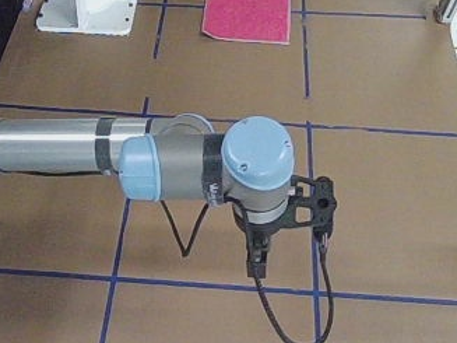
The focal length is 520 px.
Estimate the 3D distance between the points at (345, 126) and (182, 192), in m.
0.751
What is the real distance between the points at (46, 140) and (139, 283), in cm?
42.7
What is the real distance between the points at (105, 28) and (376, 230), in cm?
86.4
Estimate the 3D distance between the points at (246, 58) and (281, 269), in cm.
57.3
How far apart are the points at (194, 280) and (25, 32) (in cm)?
83.2
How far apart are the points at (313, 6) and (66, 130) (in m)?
0.975
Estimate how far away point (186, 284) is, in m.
1.013
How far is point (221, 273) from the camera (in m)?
1.027
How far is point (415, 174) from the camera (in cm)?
116.0
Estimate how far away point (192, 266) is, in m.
1.034
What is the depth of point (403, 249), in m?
1.059
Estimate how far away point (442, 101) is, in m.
1.277
